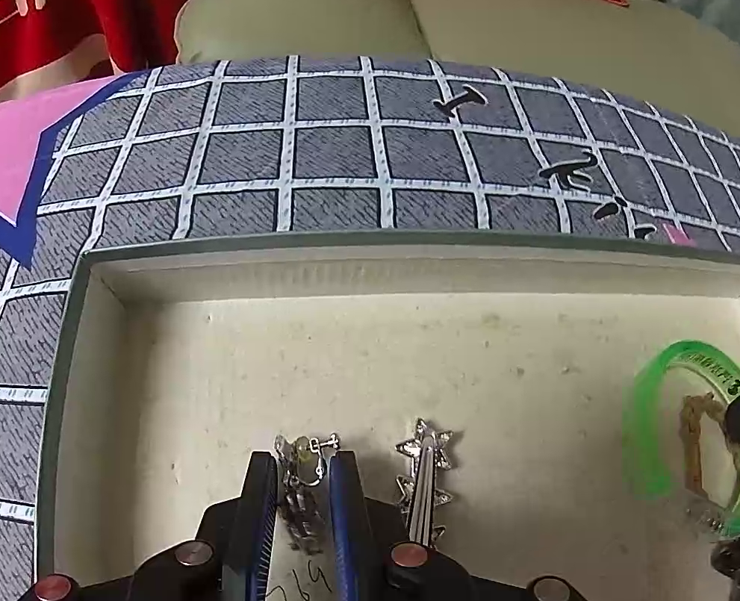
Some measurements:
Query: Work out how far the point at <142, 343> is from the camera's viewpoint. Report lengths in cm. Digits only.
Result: 13.8
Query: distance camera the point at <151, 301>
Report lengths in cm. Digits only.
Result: 14.3
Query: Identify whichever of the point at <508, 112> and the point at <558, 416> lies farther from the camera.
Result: point at <508, 112>
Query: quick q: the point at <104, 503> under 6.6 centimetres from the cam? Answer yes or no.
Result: no
